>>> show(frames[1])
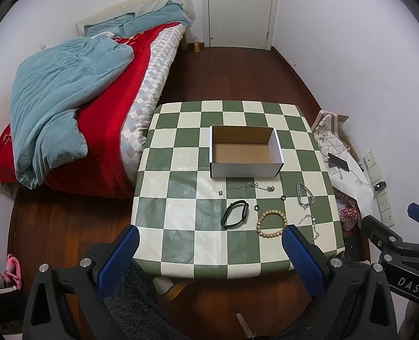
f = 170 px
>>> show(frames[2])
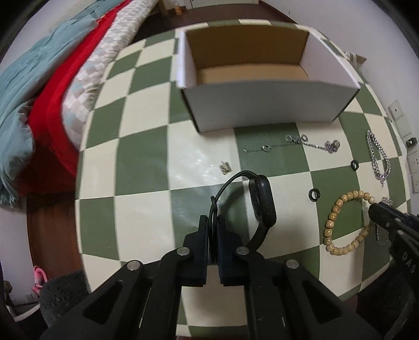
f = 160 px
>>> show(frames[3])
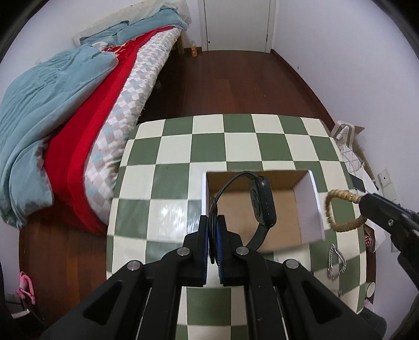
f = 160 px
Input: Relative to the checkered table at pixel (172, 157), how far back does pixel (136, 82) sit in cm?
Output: 17.5
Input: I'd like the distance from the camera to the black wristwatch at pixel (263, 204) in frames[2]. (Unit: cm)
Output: 10.5
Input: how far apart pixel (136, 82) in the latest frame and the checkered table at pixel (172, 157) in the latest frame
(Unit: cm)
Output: 44.3
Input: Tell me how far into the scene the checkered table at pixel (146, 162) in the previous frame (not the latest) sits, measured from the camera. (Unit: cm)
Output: 17.5
